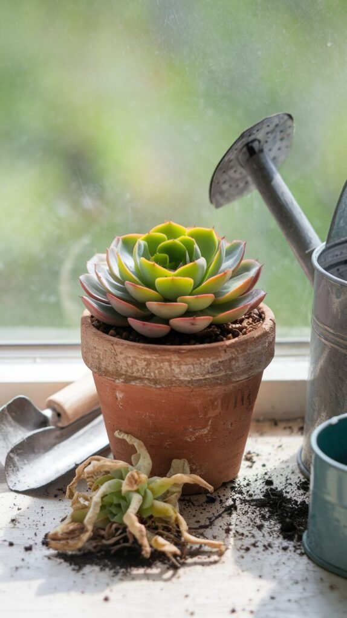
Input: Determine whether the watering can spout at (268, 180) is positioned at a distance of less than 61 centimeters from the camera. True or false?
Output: False
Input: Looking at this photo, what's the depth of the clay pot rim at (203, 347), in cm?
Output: It's 72.9 centimeters away.
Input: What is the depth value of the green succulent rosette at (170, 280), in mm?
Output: Roughly 725 millimeters.
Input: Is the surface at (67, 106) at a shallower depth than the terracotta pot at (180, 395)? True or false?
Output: False
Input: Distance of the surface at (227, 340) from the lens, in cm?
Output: The surface at (227, 340) sits about 74.3 centimeters away.
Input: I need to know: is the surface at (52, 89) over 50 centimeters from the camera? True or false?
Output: True
